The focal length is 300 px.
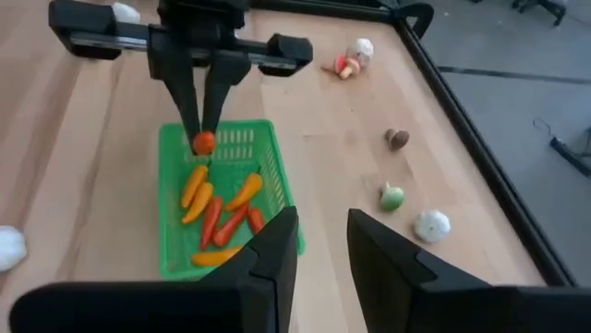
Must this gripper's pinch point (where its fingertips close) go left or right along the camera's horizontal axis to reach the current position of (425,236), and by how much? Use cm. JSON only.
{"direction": "right", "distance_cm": 13.2}

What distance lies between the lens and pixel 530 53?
8.851ft

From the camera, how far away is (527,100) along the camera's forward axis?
2.241m

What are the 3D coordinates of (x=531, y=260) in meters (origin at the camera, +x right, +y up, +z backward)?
(0.283, -0.111, -0.359)

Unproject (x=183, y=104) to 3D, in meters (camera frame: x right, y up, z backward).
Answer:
(-0.087, 0.048, -0.226)

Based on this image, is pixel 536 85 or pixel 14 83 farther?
pixel 536 85

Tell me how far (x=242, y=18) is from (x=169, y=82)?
0.245ft

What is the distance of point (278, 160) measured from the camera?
11.76 inches

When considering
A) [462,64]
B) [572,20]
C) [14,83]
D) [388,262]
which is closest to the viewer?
[388,262]

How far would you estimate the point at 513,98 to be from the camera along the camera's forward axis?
2222 millimetres

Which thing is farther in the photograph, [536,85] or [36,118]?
[536,85]

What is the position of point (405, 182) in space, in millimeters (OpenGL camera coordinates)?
(140, -18, -389)

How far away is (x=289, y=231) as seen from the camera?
0.083m

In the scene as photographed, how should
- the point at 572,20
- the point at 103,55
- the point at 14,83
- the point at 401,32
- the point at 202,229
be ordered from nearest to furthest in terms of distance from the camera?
the point at 103,55 → the point at 202,229 → the point at 14,83 → the point at 401,32 → the point at 572,20

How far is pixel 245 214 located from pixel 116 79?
0.849 ft

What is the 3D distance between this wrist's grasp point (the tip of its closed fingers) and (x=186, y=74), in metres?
0.172

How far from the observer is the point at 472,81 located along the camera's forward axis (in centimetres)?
223.0

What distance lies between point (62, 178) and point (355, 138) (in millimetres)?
342

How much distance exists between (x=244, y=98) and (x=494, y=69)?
267.0cm

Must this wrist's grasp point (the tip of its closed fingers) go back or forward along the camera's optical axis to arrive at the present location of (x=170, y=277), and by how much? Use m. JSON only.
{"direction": "forward", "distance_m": 0.107}

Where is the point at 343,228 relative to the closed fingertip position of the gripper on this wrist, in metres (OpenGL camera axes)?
(0.041, -0.048, -0.223)

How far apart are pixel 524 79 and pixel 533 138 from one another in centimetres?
74.2

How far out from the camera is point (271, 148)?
0.315 m

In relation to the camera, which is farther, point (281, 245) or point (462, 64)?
point (462, 64)

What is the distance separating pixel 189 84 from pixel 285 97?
223 mm

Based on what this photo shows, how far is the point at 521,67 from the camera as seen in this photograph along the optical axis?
2513 mm

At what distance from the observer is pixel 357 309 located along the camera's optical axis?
0.286 meters
